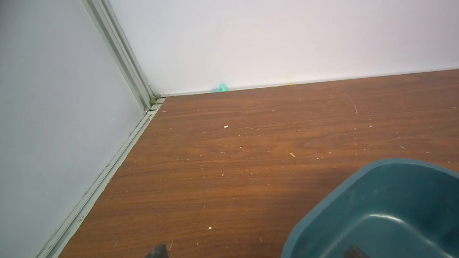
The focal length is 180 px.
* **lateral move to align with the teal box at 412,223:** 15.2 centimetres to the right.
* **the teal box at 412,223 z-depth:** 16.9 centimetres.
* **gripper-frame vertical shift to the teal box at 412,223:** 5.5 centimetres down.
